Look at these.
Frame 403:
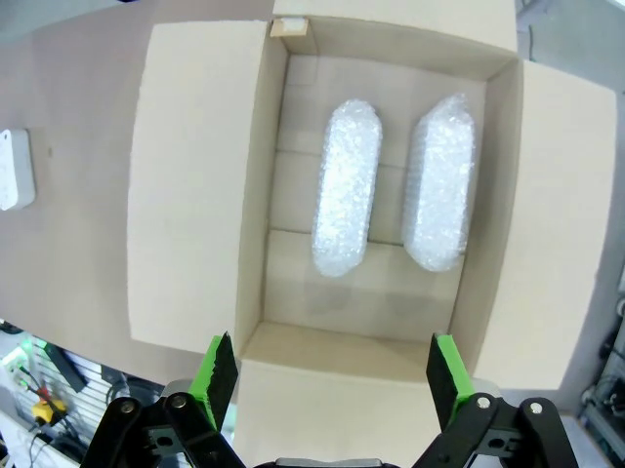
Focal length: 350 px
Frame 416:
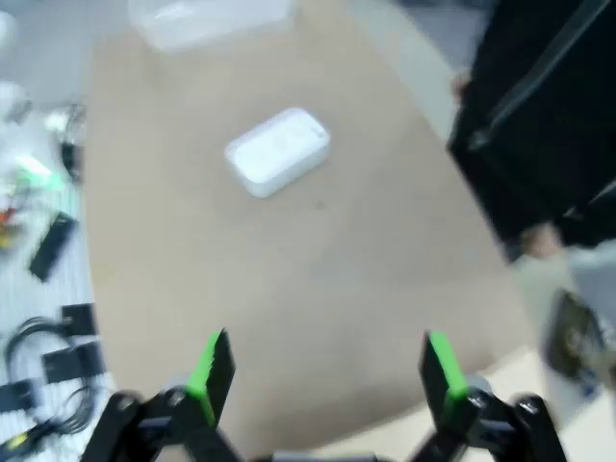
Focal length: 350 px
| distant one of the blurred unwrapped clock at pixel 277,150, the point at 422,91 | The point at 422,91 |
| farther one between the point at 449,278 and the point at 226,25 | The point at 226,25 |
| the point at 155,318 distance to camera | 42.7 cm |
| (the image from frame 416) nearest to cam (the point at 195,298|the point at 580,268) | The point at 195,298 |
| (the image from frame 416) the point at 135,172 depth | 50.2 cm |
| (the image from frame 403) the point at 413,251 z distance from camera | 34.0 cm |
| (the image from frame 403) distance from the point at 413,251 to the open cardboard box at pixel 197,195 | 21.7 cm |
